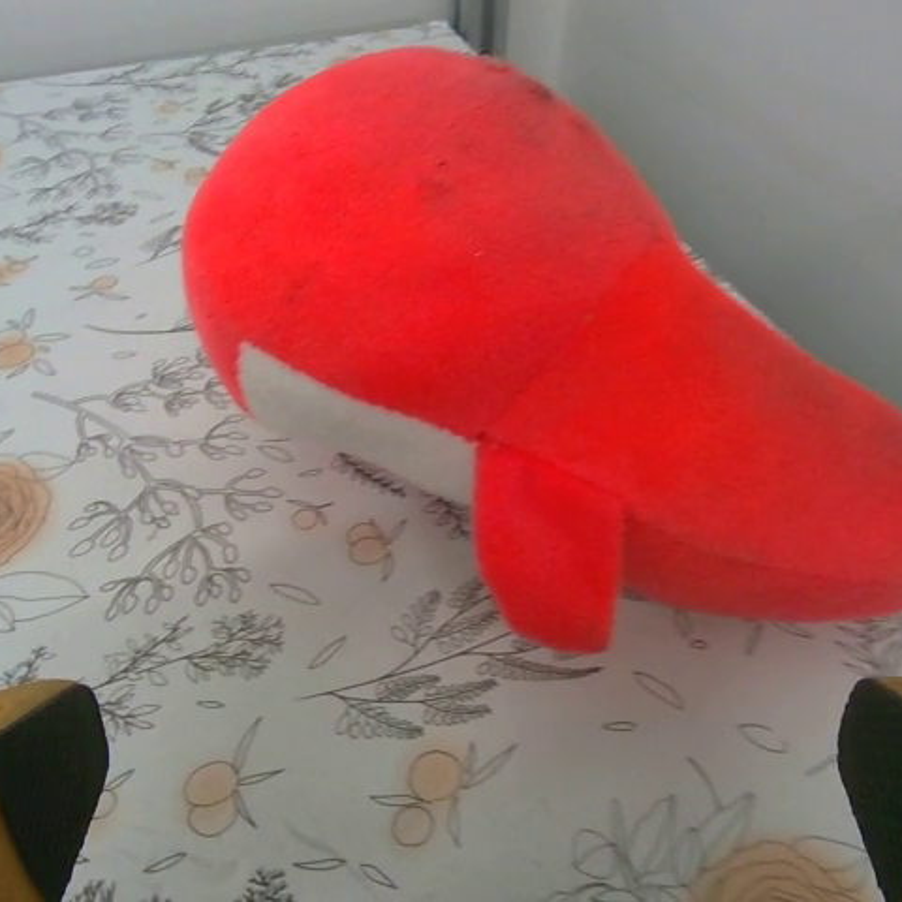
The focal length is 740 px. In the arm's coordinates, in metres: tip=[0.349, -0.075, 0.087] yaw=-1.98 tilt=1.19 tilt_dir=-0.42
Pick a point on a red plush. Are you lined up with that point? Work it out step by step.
Red plush: pixel (442, 286)
Where the gripper would land if it went straight down: (467, 864)
Offset right in the image ≈ -0.005 m
Offset up in the image ≈ 0.085 m
Image right, in the arm's axes = (cos(yaw), sin(yaw)) = (cos(-1.98), sin(-1.98)) = (-0.398, -0.917)
Image up, in the arm's axes = (-sin(yaw), cos(yaw)) = (0.917, -0.398)
Move = offset right × image right + offset up × image up = -0.005 × (-0.398, -0.917) + 0.085 × (0.917, -0.398) = (0.080, -0.029) m
New position = tip + move = (0.349, -0.075) + (0.080, -0.029) = (0.429, -0.104) m
Length of the move = √(0.080² + (-0.029)²) = 0.085 m
Lined up (within 0.02 m)? 0.085 ≥ 0.02, so no
